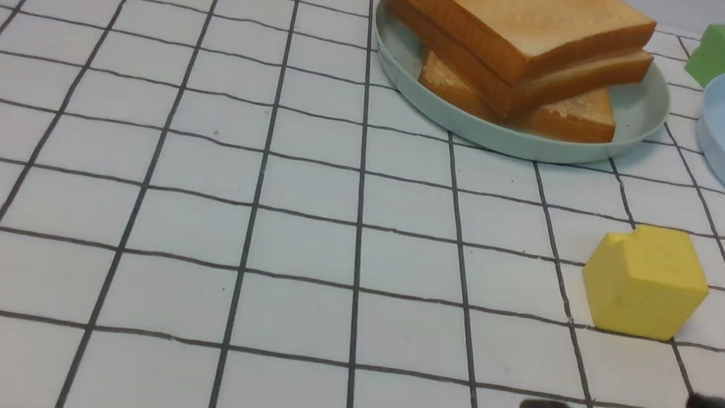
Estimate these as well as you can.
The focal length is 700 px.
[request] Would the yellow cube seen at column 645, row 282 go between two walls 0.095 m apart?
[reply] Yes.
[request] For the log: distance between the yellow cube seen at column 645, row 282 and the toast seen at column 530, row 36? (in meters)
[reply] 0.150 m.
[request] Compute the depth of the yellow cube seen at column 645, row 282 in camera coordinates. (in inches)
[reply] 11.1 in.
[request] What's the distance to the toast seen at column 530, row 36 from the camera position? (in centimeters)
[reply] 35.9 cm.
